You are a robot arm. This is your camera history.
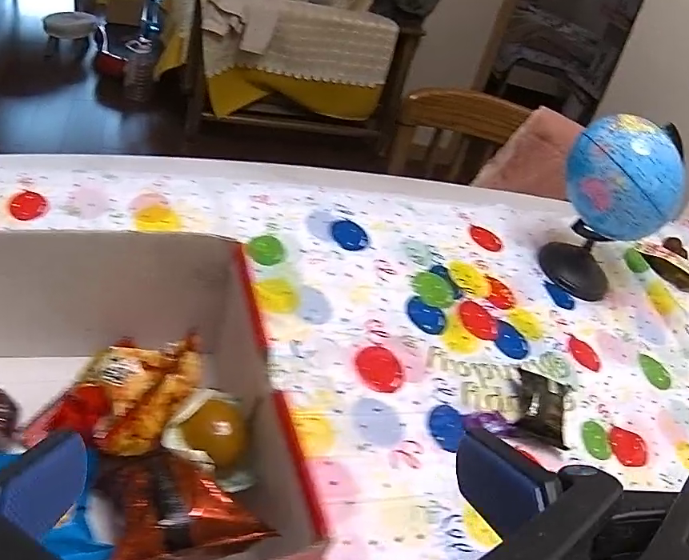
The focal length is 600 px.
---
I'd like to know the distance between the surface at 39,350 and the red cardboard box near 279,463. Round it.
0.21 metres
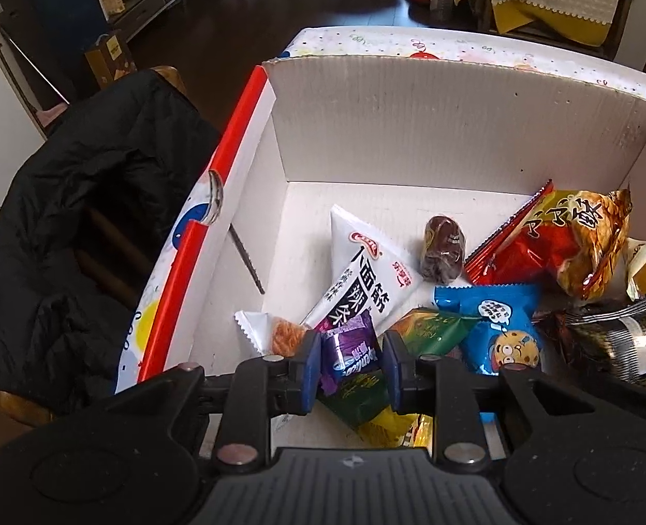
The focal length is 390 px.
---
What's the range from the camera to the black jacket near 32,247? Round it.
0.29 metres
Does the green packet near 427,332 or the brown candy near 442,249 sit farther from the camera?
the brown candy
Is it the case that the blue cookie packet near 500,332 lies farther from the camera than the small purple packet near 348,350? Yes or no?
yes
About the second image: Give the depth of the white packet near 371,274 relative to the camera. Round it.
0.21 metres
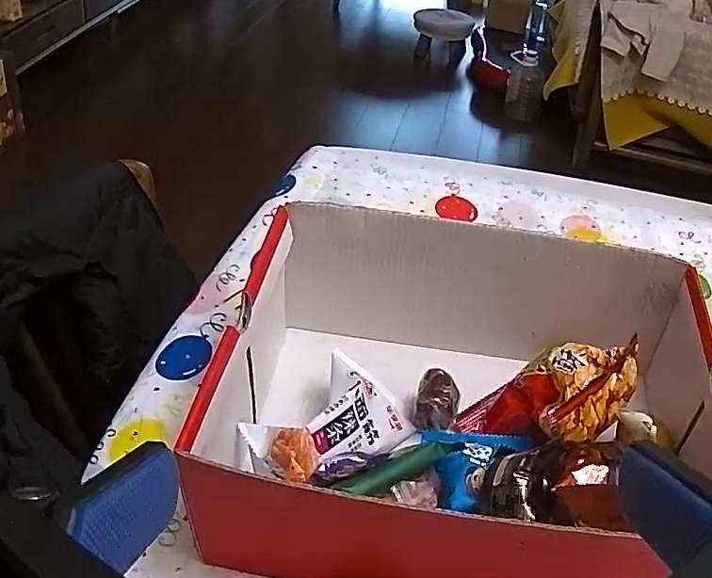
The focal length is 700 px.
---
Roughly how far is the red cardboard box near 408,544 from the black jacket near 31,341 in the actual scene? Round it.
0.45 metres
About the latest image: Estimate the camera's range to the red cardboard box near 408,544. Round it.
0.31 metres
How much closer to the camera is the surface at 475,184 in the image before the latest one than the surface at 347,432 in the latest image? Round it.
0.13 metres
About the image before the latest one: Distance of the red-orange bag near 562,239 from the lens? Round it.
0.18 metres
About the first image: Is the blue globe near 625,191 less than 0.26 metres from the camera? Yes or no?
no
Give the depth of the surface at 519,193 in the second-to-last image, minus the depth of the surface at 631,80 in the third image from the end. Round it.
-0.96 metres
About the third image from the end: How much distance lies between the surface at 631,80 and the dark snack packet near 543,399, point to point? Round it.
1.08 metres
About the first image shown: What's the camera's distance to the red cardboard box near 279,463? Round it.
0.29 metres
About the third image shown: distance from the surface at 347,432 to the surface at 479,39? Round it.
2.79 metres
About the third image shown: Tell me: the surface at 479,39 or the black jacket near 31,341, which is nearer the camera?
the black jacket near 31,341
